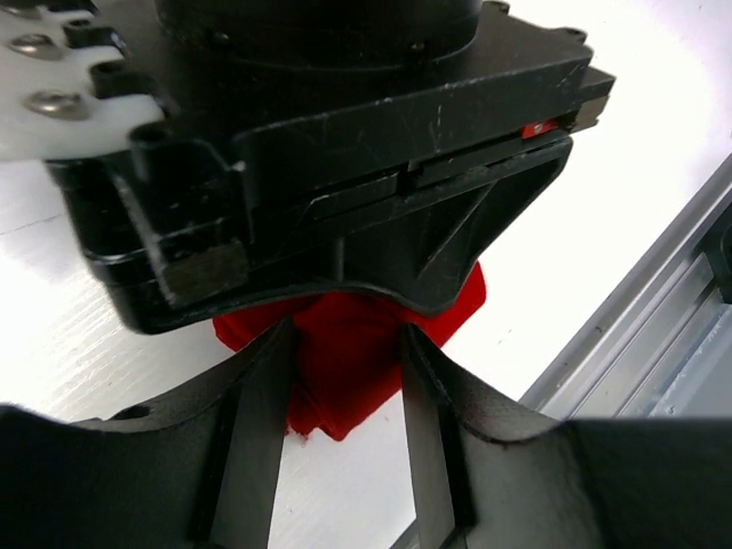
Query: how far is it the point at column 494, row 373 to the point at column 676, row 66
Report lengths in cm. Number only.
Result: 21.3
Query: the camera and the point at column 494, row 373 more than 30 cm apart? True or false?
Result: false
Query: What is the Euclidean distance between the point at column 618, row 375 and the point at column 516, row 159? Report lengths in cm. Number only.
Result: 21.5
